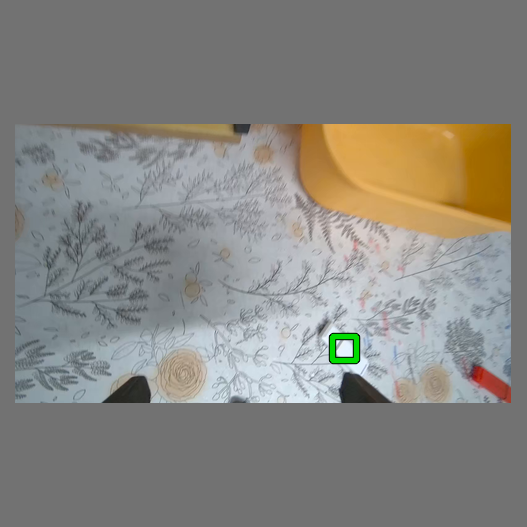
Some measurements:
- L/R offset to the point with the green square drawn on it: 10 cm to the right
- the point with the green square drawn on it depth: 20 cm
